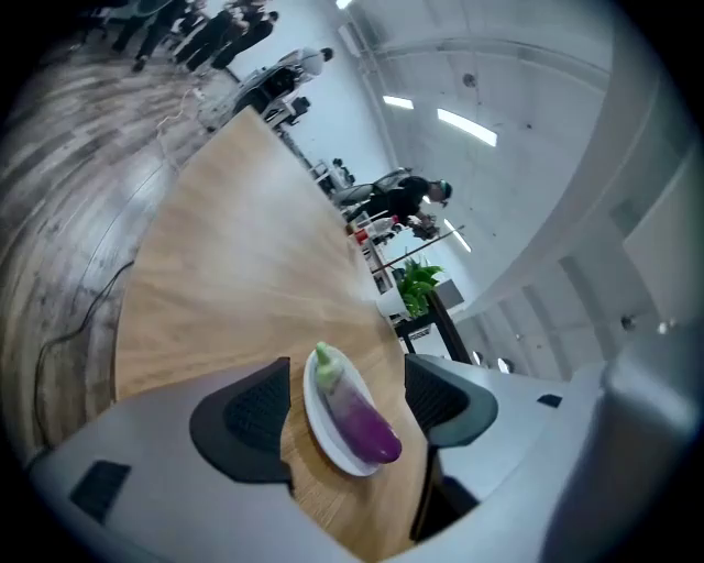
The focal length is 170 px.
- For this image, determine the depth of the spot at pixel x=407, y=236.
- It's roughly 5477 millimeters from the lens.
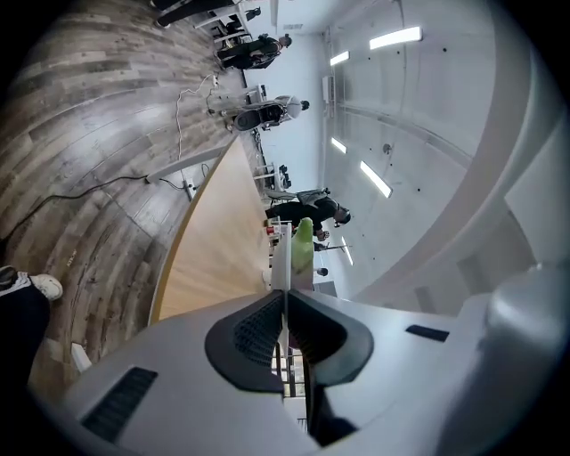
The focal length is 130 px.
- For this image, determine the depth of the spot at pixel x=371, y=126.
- It's roughly 2818 millimeters from the lens.
